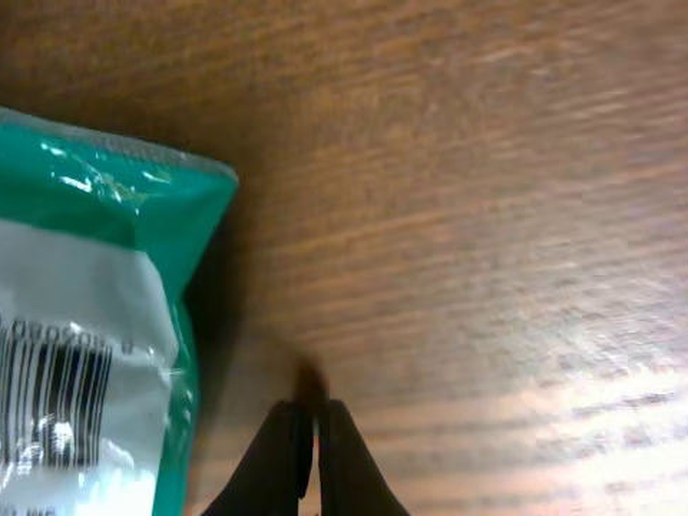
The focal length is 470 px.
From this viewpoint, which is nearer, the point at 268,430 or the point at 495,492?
the point at 268,430

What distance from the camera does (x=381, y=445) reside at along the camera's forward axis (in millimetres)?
103

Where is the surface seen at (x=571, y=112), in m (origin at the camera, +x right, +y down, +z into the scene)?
(0.041, -0.026, 0.088)

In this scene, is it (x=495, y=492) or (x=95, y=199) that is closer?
(x=95, y=199)

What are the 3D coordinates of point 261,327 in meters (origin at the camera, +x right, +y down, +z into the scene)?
(-0.017, 0.015, 0.096)

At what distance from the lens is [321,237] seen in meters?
0.092

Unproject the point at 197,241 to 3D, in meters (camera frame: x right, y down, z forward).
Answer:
(-0.028, -0.003, 0.086)

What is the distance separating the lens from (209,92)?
0.085 meters

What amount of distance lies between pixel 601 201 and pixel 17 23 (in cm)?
11.5

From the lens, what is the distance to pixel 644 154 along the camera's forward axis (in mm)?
90

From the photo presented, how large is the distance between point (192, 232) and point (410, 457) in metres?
0.068

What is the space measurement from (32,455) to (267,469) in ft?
0.176

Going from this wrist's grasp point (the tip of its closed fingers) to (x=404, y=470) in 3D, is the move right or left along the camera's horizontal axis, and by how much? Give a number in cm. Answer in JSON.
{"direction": "right", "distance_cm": 2.2}

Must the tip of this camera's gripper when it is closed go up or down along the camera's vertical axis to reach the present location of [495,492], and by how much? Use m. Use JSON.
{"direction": "down", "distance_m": 0.018}

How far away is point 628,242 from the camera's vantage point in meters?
0.093

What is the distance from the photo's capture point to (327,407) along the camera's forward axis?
8.7 centimetres

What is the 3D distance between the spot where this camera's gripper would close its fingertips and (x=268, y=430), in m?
0.018

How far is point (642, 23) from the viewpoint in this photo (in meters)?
0.084

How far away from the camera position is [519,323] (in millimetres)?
97

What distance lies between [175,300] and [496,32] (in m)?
0.076

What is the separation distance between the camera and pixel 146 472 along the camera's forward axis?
9.2 centimetres

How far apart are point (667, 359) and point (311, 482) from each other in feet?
0.256

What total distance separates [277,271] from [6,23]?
0.069 meters

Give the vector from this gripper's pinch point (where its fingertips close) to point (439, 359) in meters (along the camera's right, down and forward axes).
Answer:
(0.028, -0.014, 0.004)
